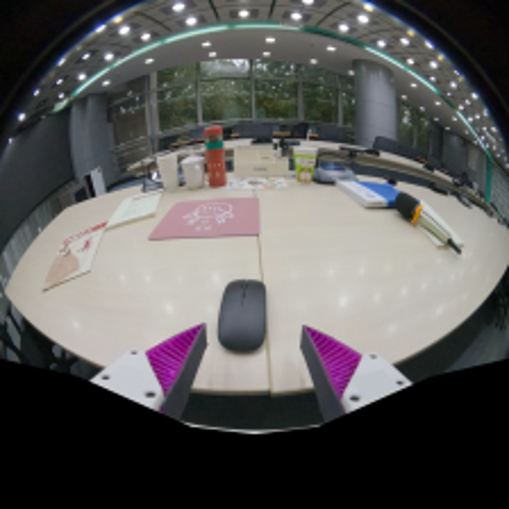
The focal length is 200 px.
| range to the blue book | 58.4cm |
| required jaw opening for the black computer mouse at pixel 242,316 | 5.3cm |
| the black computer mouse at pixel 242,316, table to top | 2.8cm |
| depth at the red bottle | 56.6cm |
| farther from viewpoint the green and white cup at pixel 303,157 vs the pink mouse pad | the green and white cup |
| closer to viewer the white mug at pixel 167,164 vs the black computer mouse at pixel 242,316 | the black computer mouse |
